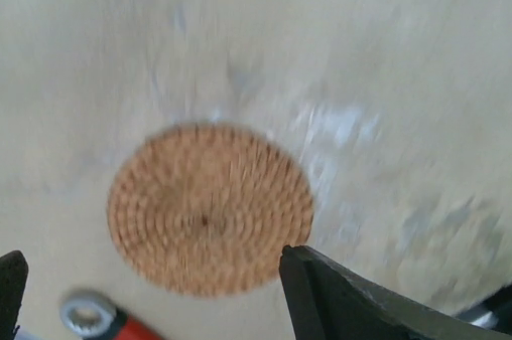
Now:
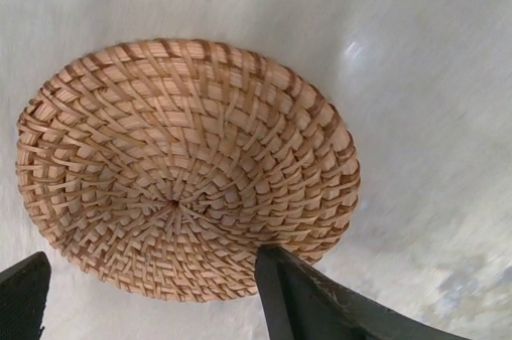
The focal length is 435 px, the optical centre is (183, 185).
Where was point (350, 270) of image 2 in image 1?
[352, 192]
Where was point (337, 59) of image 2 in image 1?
[399, 19]
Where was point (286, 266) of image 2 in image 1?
on the gripper
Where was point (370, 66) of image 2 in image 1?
[414, 29]
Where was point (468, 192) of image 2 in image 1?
[442, 139]
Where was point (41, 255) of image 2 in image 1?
on the gripper
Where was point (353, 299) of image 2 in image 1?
on the gripper
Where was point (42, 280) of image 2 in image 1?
on the gripper
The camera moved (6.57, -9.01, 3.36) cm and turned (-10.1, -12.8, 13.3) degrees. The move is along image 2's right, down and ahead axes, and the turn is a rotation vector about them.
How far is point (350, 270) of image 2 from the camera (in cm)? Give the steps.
In image 1: (352, 192)
Lens distortion: small
With the camera's turn undone = (352, 192) rotated by (10.1, 12.8, -13.3) degrees = (468, 53)
Shift in y = 53 - 270 = -217 px
Pixels from centre = 53 - 185 = -132 px
Depth = (focal length · move down - pixels from centre · move ahead) / shift = (435 · (-9.01) - (-132) · 3.36) / (-217) = (-3919.35 - (-443.52)) / (-217) = -3475.83 / (-217) = 16.0 cm
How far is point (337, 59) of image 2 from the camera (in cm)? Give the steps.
In image 1: (399, 19)
Lens distortion: small
With the camera's turn undone = (399, 19) rotated by (10.1, 12.8, -13.3) degrees = (502, -184)
Shift in y = -184 - 59 = -243 px
Pixels from centre = -184 - 185 = -369 px
Depth = (focal length · move down - pixels from centre · move ahead) / shift = (435 · (-9.01) - (-369) · 3.36) / (-243) = (-3919.35 - (-1239.84)) / (-243) = -2679.51 / (-243) = 11.0 cm
